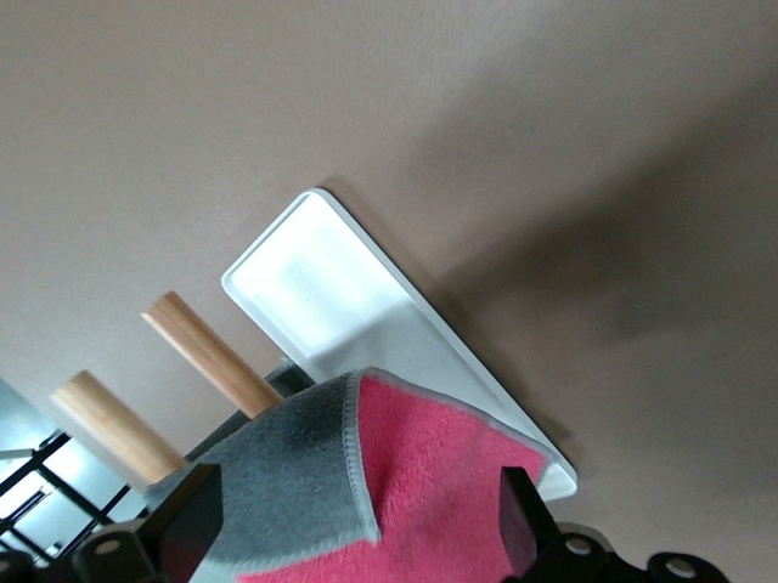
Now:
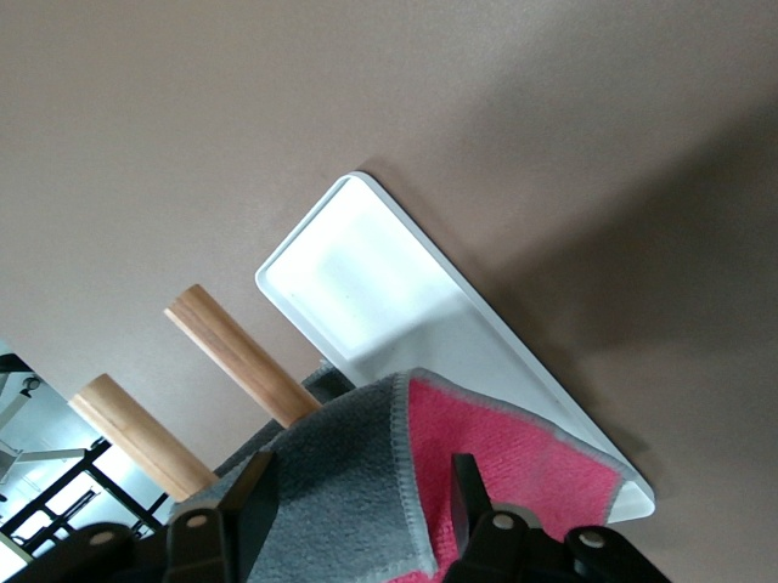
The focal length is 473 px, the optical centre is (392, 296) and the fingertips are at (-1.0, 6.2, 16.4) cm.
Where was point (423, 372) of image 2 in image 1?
[374, 370]
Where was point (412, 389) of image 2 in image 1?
[363, 385]
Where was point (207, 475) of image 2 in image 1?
[178, 460]
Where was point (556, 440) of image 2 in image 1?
[489, 427]
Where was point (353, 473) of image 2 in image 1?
[308, 460]
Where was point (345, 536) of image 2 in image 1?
[301, 513]
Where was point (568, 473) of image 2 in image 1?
[500, 456]
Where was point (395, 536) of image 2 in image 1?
[344, 511]
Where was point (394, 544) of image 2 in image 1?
[343, 518]
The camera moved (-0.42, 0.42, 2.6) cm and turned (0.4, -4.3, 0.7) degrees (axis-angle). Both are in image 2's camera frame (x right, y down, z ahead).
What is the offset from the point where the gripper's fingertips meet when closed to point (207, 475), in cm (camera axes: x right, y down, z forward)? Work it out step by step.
Match in image 1: (178, 460)
Lens distortion: small
Without the rotation = (178, 460) rotated by (-0.4, 4.3, -0.7) degrees = (221, 461)
Shift in x = 221 - 207 = 14 px
Pixels from centre = 221 - 392 = -171 px
Depth = (focal length × move right - pixels from centre × move ahead) / shift = (473 × (-0.42) - (-171) × 2.6) / 14 = (-198.66 - (-444.6)) / 14 = 245.94 / 14 = 17.6 cm
Right of the camera = (x - centre x) × depth / focal length = (207 - 392) × 17.6 / 473 = -6.9 cm
Down from the camera = (y - centre y) × depth / focal length = (475 - 296) × 17.6 / 473 = 6.7 cm
From the fingertips = (right, down, depth) - fingertips = (-6.9, 6.7, 17.6) - (-1.0, 6.2, 16.4) = (-5.9, 0.5, 1.2) cm
Would the fingertips close on that exact spot? no
